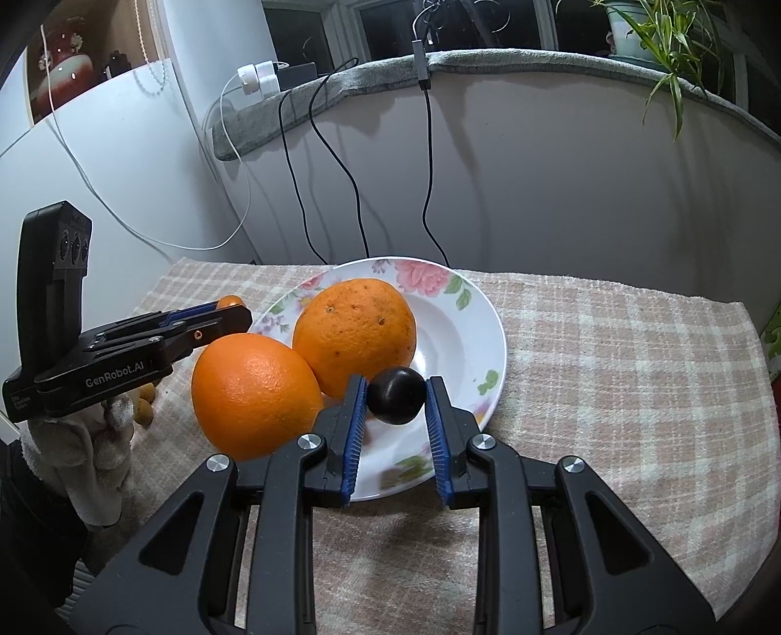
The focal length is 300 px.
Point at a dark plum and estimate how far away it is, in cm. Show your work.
Location: (396, 396)
Opposite edges: (380, 420), (411, 368)
Apparent size = √((411 - 380)² + (420 - 368)²) = 61 px
True size ≈ 2.4 cm
Depth = focal length × true size / apparent size = 300 × 2.4 / 61 = 11.8 cm
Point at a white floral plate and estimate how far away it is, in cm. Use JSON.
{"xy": [469, 332], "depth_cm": 18.1}
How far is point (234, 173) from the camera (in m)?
0.48
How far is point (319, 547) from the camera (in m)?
0.12
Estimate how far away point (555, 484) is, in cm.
6.2
